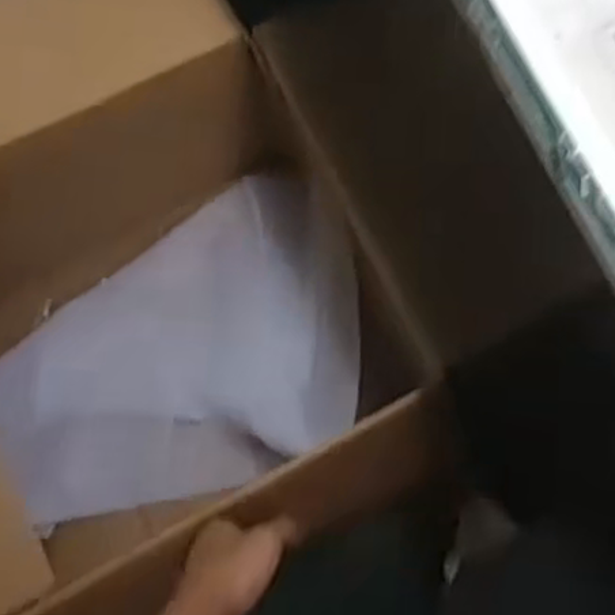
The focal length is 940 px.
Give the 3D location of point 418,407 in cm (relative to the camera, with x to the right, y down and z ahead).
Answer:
(9.5, 8.1, 80.1)

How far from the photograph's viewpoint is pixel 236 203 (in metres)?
1.139

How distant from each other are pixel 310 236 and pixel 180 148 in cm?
19.4

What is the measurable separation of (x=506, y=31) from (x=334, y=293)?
639 mm

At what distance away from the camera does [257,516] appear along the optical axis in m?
0.768

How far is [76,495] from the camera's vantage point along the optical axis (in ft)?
3.618

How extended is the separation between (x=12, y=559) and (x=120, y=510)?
0.920 ft

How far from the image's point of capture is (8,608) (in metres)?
0.835

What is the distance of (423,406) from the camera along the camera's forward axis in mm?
801

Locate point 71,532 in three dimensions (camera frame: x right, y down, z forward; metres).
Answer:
(-0.253, 0.239, 1.100)

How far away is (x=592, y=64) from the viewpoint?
39.8 centimetres

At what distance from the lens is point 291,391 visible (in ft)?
3.414

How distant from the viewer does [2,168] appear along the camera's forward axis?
0.842 m

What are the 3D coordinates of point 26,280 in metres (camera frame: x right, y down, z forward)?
(-0.288, -0.032, 1.011)

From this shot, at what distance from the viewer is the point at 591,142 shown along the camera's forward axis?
15.47 inches
